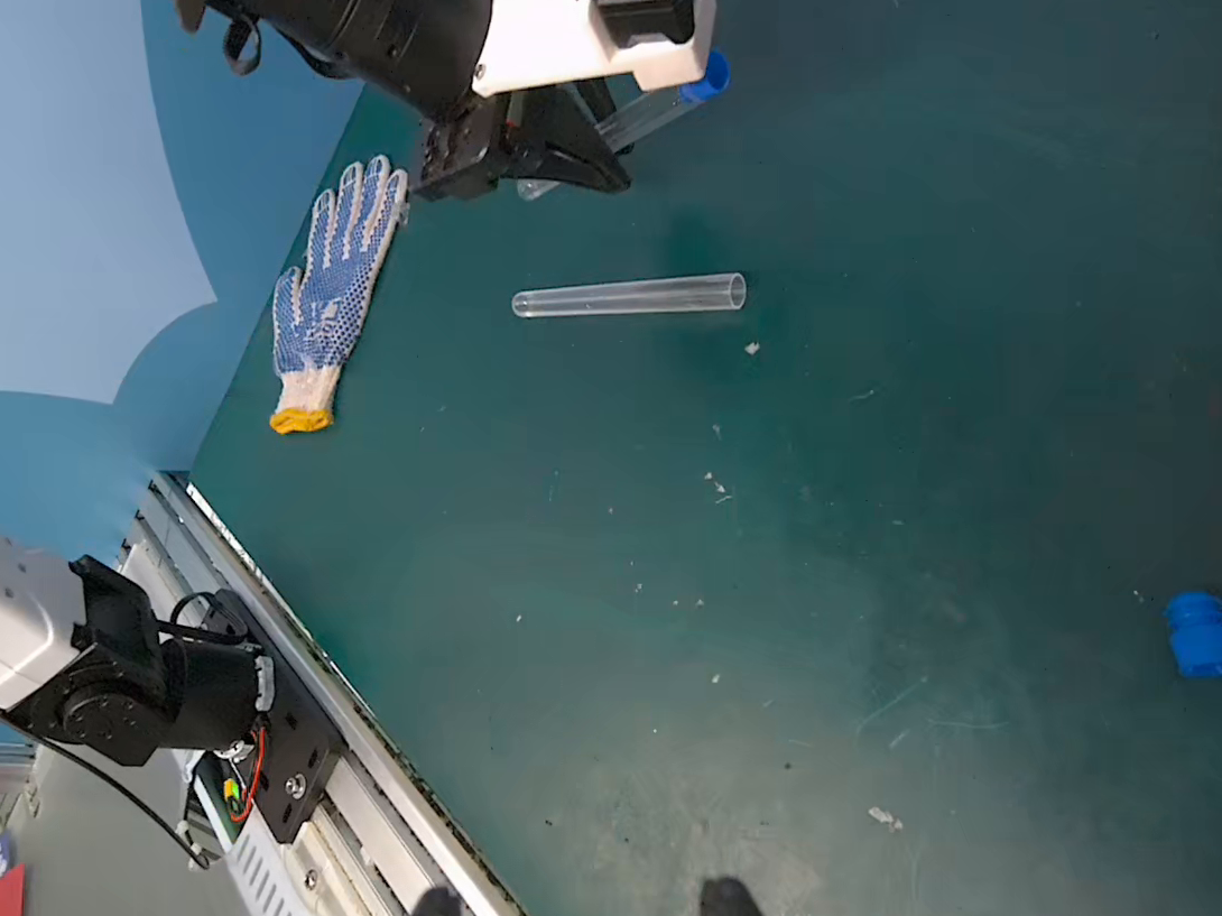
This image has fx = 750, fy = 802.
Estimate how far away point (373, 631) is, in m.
0.462
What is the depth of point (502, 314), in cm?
46.8
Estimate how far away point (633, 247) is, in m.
0.415
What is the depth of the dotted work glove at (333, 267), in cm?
57.2
